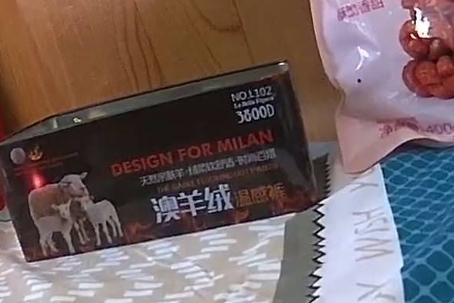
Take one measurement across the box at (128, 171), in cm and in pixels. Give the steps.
Physical span ≈ 19.8 cm
Edge pixels: (6, 198), (303, 133)
Span in the image = √((303 − 6)² + (198 − 133)²) = 304 px
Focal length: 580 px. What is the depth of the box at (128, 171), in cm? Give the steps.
Distance from the camera = focal length × physical span ÷ span in the image = 580 × 19.8 ÷ 304 = 37.8 cm
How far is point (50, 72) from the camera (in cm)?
57.4
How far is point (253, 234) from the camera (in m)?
0.328
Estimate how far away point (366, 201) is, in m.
0.325
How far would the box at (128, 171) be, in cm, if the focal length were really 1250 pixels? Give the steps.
Distance from the camera = focal length × physical span ÷ span in the image = 1250 × 19.8 ÷ 304 = 81.4 cm
